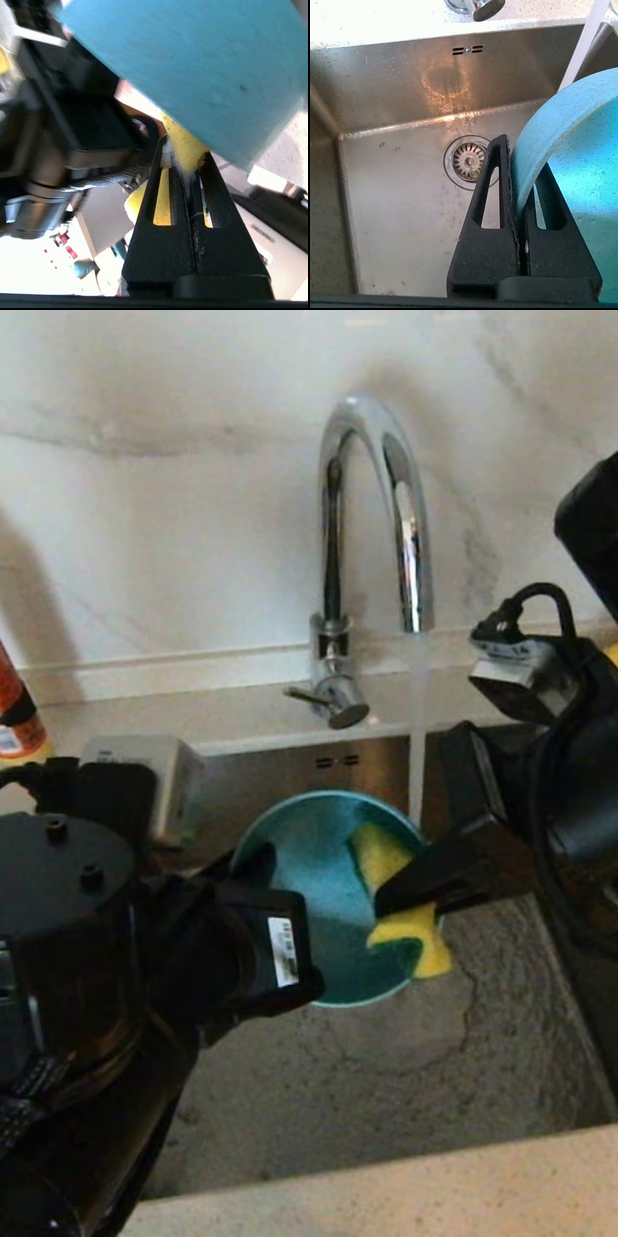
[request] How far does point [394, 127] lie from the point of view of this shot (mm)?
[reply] 504 millimetres
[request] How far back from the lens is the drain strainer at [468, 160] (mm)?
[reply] 511 millimetres
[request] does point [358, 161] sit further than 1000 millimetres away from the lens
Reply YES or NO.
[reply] NO
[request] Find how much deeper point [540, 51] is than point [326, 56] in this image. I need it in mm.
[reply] 72 millimetres
